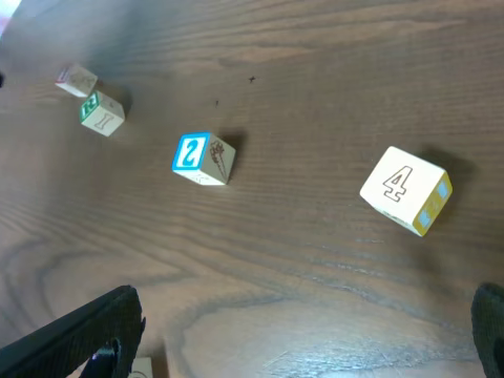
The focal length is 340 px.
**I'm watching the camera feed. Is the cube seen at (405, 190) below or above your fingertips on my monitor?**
above

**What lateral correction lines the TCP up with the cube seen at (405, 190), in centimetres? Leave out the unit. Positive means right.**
4.8

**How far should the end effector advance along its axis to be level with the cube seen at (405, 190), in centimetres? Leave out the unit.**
7.3

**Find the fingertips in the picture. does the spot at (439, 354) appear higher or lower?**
lower

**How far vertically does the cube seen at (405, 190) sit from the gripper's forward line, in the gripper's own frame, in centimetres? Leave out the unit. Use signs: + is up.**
0.4

